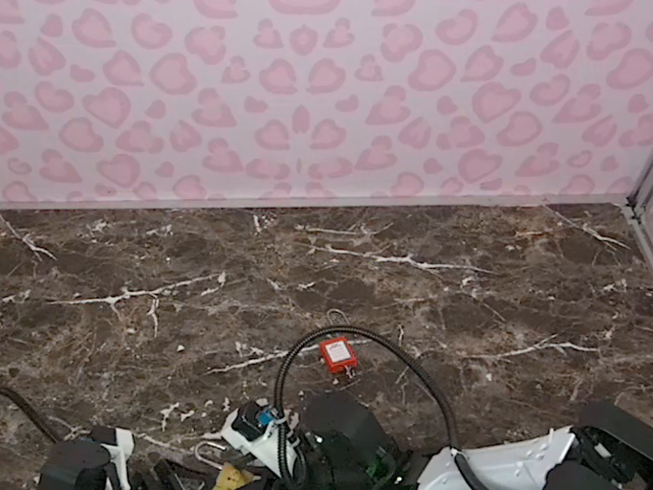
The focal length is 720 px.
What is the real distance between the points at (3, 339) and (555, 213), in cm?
91.9
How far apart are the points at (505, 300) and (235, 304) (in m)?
0.415
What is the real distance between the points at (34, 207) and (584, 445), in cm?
99.0
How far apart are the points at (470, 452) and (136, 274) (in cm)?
65.0
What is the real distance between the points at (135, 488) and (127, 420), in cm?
22.2
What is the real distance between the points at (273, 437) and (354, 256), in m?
0.466
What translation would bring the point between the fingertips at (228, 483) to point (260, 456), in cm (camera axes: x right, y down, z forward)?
3.9, -5.4, -8.3
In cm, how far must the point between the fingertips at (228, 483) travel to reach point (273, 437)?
13.5
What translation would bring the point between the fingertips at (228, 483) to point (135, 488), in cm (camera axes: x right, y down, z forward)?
-9.4, -2.4, -9.6
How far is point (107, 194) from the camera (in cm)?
125.8
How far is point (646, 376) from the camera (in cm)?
101.6
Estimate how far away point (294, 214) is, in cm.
122.1
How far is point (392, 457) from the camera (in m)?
0.730
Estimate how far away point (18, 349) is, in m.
1.051
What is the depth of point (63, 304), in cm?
110.3
